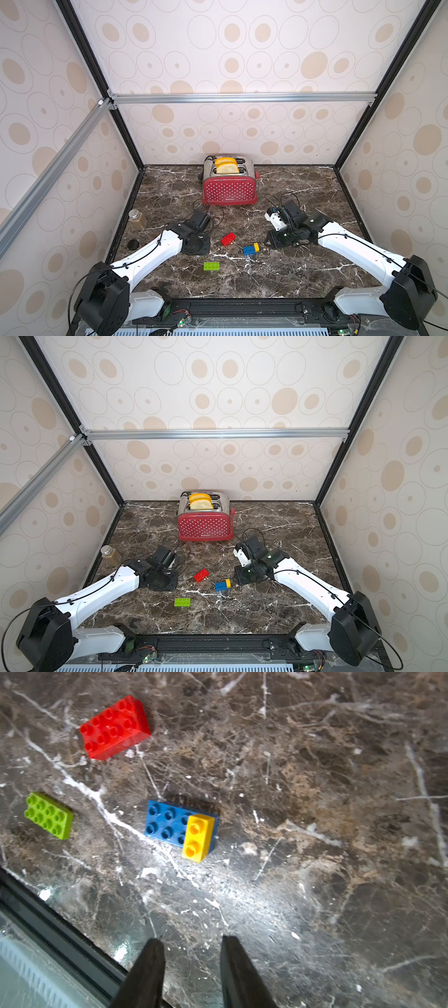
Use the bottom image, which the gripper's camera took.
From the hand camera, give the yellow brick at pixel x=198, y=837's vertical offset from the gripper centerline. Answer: Up: 5 millimeters.
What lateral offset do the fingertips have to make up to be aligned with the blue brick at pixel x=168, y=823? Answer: Left: 23 millimeters.
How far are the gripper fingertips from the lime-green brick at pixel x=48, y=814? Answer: ~246 millimeters.
